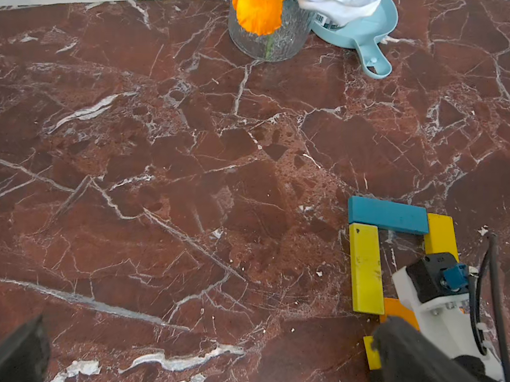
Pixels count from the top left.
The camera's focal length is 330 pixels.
Input: Please report the distance between the fingertips and the blue block at [389, 214].
Output: Roughly 36.8 cm.
